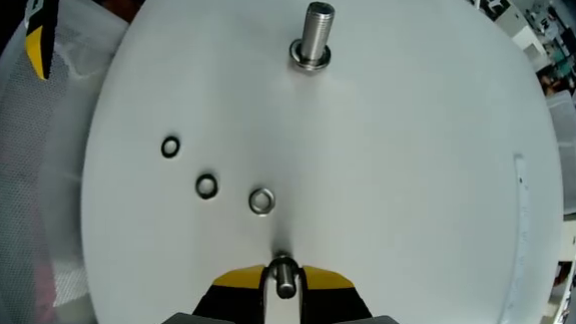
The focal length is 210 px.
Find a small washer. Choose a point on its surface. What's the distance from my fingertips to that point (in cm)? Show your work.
Where the fingertips would meet: pixel (281, 272), depth ≈ 12.5 cm
Small washer: pixel (260, 200), depth ≈ 15.0 cm
Ahead = object depth - fingertip depth = 15.0 - 12.5 = 2.5 cm
Right of the fingertips ≈ -1.4 cm
Down from the fingertips ≈ -4.4 cm
Total distance = √(ahead² + right² + down²) = √(2.5² + (-1.4)² + (-4.4)²) = 5.3 cm
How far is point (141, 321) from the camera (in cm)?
13.2
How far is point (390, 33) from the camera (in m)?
0.18
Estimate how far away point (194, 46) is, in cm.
17.5
